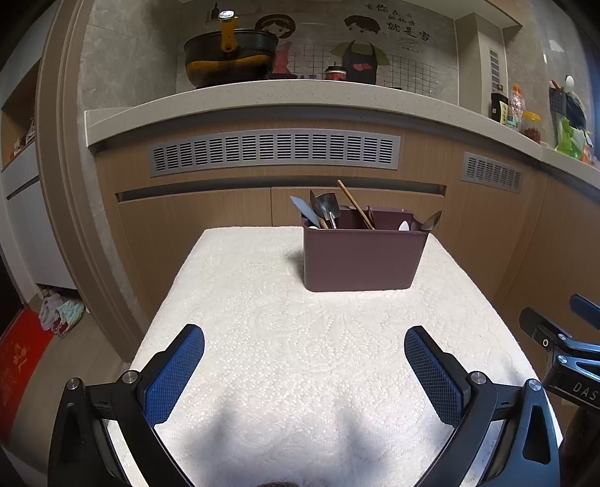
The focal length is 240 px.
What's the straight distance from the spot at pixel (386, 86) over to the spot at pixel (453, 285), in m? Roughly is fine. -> about 0.95 m
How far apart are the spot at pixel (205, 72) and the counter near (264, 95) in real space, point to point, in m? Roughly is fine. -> about 0.31 m
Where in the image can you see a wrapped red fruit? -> not in frame
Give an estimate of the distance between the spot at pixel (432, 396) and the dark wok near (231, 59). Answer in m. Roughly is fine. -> about 0.76 m
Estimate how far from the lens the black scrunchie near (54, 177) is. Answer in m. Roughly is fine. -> no black scrunchie visible
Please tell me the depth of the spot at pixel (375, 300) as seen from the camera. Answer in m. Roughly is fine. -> about 0.33 m
